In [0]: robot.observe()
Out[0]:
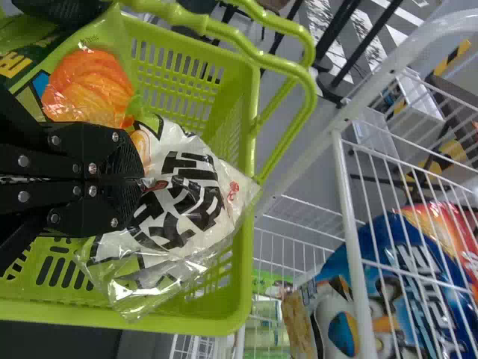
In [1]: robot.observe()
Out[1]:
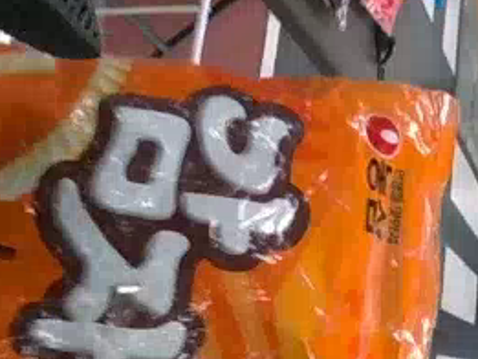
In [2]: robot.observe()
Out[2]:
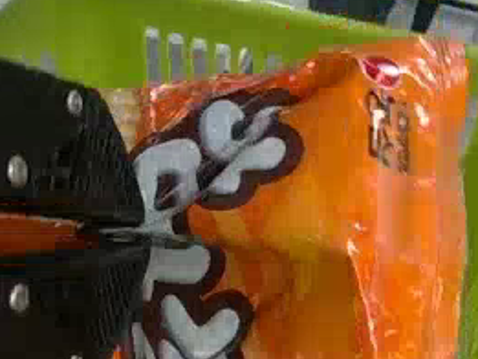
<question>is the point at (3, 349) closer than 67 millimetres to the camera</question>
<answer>No</answer>
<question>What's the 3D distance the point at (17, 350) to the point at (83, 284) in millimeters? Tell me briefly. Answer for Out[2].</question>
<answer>About 18 millimetres, straight-line.</answer>
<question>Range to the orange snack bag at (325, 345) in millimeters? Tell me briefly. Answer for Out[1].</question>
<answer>Close to 194 millimetres.</answer>
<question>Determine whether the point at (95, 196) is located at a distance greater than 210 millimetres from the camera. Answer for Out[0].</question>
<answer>No</answer>
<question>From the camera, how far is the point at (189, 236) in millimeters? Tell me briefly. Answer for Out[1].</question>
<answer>That's 199 millimetres.</answer>
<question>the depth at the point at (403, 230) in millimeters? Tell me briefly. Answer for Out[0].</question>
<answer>Looks like 392 millimetres.</answer>
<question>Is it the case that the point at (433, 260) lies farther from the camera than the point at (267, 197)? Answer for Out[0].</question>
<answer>No</answer>
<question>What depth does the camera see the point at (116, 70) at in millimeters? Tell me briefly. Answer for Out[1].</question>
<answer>I'd say 216 millimetres.</answer>
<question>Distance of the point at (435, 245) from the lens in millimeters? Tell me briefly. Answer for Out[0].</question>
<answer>The camera is 373 millimetres from the point at (435, 245).</answer>
